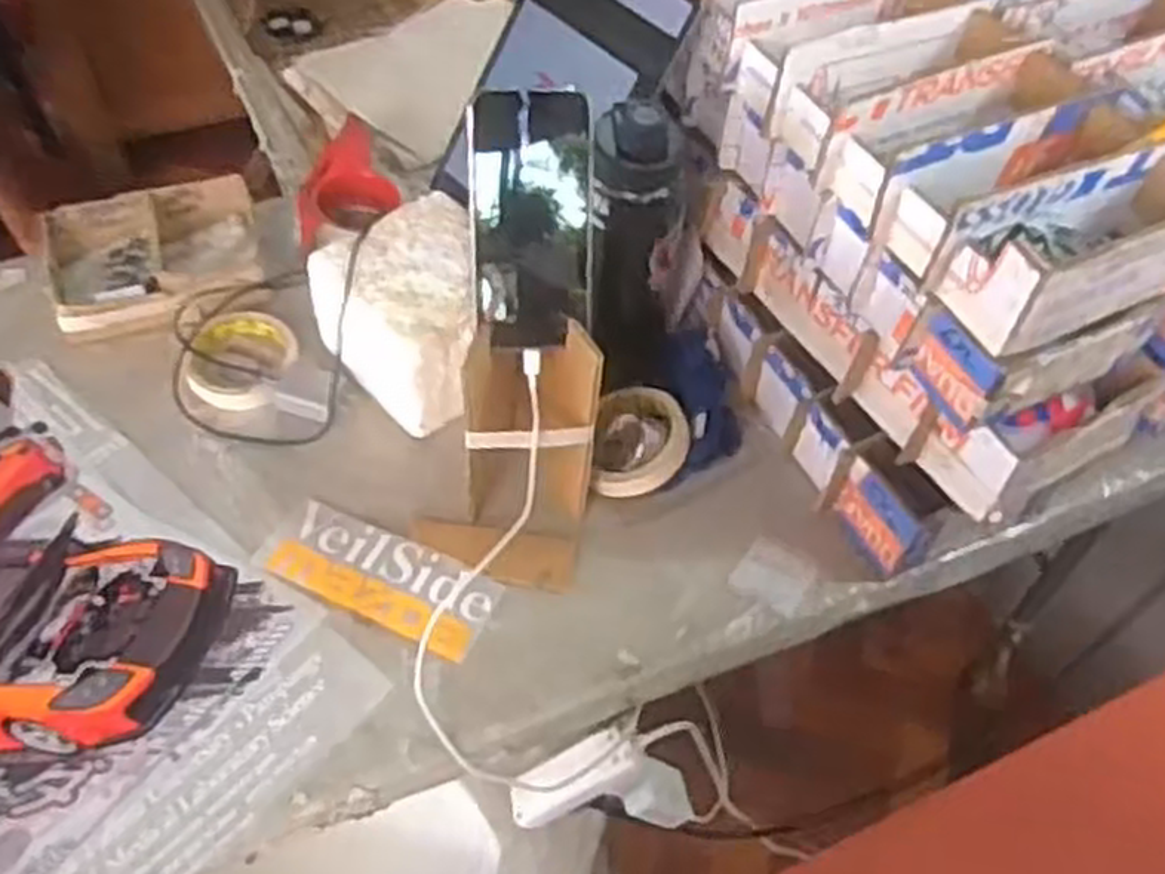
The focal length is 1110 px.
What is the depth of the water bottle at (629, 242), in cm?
85.0
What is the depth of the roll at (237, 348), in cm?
95.9
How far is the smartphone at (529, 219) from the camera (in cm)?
73.2
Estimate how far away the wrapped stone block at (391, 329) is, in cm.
93.6
